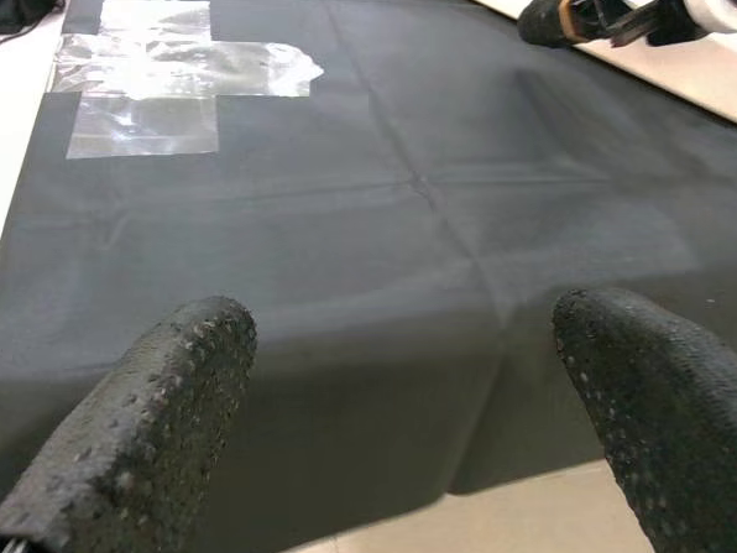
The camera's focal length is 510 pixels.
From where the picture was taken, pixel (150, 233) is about 18.0cm away.
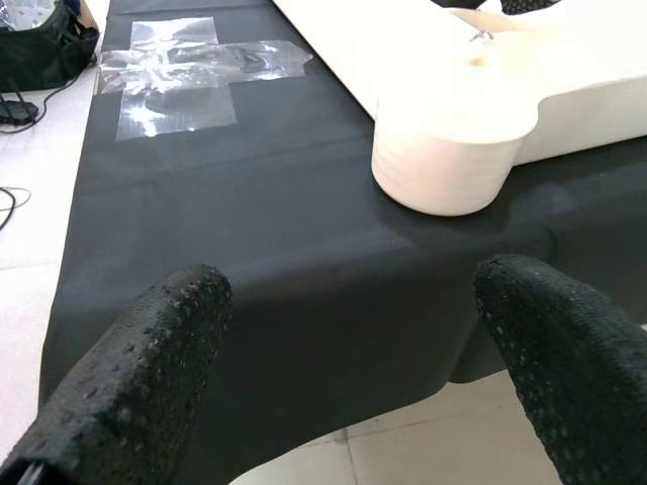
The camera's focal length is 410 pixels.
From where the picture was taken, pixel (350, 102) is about 23.6cm away.
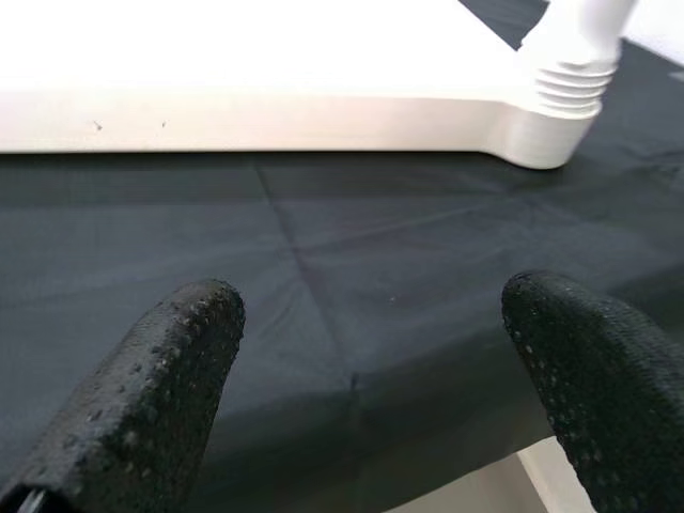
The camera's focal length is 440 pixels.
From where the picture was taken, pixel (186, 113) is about 23.1cm away.
